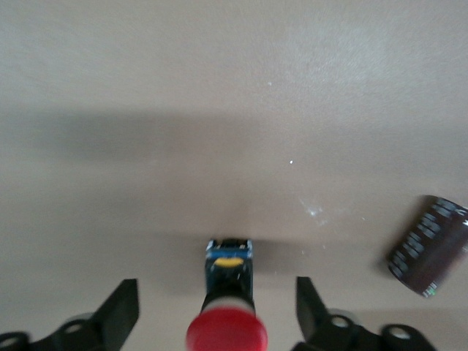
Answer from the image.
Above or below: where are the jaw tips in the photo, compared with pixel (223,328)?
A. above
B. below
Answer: A
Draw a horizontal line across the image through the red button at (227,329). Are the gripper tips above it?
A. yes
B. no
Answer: A
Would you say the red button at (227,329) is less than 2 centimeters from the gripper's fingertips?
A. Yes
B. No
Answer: B
